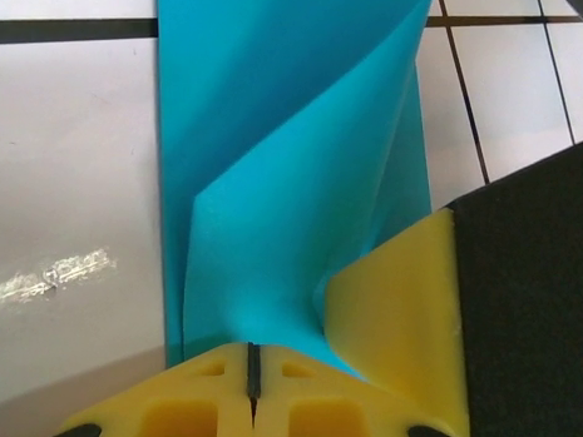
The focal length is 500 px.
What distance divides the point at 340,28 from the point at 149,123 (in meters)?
0.066

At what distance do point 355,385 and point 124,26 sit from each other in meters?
0.075

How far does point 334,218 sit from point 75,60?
67mm

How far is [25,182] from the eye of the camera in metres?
0.076

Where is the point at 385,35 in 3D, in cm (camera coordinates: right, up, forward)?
(2.6, 5.1, 13.7)

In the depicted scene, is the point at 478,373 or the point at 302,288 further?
the point at 302,288

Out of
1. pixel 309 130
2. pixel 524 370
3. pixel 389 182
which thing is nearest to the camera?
pixel 524 370

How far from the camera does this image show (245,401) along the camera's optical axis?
71 mm

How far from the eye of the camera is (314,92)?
122 mm

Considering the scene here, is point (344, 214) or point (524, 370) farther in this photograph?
point (344, 214)

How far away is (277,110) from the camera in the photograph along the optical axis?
113mm

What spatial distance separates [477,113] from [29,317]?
0.542ft

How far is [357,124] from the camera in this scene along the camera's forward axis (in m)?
0.125

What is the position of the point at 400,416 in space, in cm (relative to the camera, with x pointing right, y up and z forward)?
(1.4, -2.6, 6.9)

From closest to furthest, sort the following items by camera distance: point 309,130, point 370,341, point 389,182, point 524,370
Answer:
point 524,370, point 370,341, point 309,130, point 389,182

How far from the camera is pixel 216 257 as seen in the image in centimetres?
9.8

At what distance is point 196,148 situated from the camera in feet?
0.322

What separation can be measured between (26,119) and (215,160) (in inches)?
1.44

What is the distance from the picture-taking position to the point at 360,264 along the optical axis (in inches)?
3.82

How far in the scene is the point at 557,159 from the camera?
6.7cm

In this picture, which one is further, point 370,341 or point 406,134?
point 406,134

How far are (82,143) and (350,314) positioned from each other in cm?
6.0

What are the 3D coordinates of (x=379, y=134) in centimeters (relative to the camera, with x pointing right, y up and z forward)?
(2.2, 2.2, 12.9)
